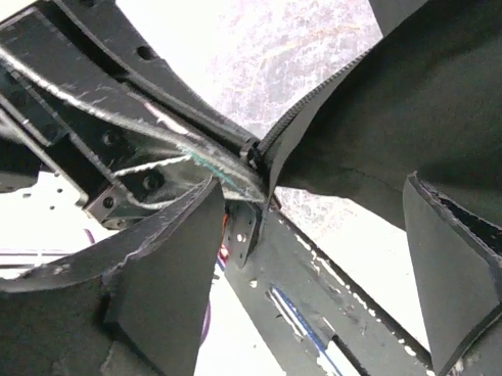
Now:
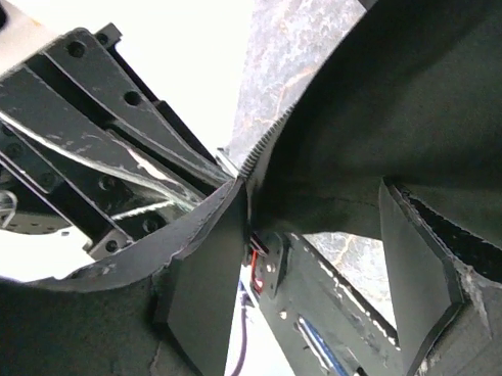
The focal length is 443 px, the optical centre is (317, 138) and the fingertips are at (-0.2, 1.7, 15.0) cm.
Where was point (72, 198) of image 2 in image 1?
[70, 152]
